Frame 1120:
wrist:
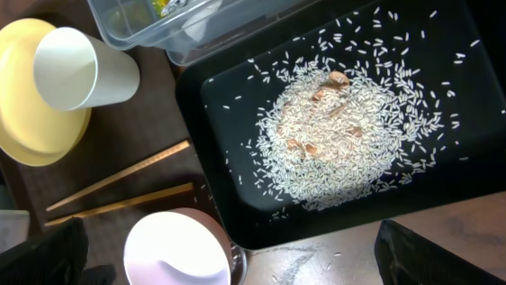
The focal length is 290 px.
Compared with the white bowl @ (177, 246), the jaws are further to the right in the image.
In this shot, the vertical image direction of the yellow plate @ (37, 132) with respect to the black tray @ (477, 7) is down.
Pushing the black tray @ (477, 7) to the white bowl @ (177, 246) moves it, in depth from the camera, farther
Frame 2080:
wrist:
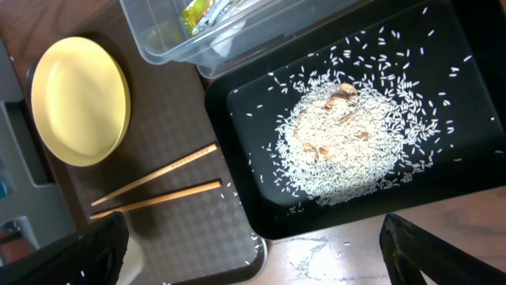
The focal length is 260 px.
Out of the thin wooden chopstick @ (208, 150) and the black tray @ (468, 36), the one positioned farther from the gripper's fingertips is the black tray.
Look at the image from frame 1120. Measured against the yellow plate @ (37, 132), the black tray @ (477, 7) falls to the right in the image.
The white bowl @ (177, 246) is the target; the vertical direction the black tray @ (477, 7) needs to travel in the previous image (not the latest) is down.
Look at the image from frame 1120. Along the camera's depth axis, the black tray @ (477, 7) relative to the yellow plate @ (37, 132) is closer.
